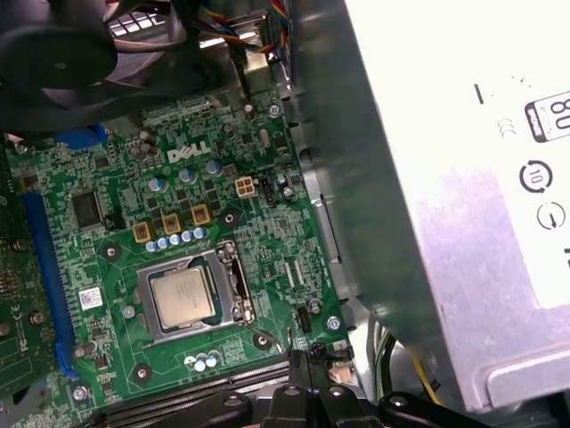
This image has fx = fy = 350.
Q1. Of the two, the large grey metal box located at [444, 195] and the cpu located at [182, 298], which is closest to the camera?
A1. the large grey metal box

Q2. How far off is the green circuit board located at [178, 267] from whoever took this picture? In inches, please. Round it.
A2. 8 inches

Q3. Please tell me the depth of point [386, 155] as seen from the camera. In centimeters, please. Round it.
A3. 7 centimeters

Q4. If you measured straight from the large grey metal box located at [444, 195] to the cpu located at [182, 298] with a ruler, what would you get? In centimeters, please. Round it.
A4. 17 centimeters

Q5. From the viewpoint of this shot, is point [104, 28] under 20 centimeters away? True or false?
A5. true

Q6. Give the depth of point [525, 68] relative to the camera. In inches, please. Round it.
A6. 3 inches

